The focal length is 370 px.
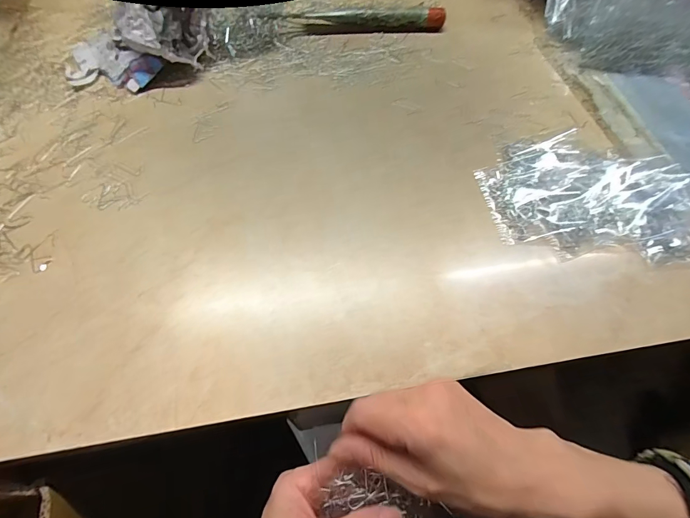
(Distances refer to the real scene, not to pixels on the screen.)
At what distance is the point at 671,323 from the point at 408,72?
407 mm

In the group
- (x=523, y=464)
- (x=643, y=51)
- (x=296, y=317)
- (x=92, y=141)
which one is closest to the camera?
(x=523, y=464)

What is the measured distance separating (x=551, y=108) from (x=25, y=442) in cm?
64.0

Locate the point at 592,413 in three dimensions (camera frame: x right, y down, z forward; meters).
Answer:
(0.621, 0.387, 0.945)

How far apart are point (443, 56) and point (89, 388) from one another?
1.886 ft

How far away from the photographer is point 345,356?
1.026 ft

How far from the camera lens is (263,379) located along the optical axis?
30.0cm

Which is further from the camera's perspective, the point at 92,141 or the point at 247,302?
the point at 92,141

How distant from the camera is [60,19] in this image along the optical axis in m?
0.528

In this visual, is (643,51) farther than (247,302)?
Yes

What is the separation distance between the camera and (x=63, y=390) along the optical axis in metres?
0.285

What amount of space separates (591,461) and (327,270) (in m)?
0.236

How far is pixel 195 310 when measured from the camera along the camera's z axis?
327 millimetres

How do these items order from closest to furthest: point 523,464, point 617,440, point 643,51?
point 523,464 → point 643,51 → point 617,440

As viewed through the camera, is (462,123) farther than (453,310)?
Yes

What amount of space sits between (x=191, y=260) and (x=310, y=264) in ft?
0.378

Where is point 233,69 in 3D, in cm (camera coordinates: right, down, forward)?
(-15.2, -25.6, 49.5)

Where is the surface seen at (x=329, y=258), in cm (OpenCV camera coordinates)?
(-1.6, -0.1, 35.7)

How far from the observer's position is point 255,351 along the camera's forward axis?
0.312m

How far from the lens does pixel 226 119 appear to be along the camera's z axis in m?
0.438

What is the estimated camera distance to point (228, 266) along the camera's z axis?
350 millimetres

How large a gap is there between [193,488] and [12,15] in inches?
28.14

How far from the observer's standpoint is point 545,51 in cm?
54.7
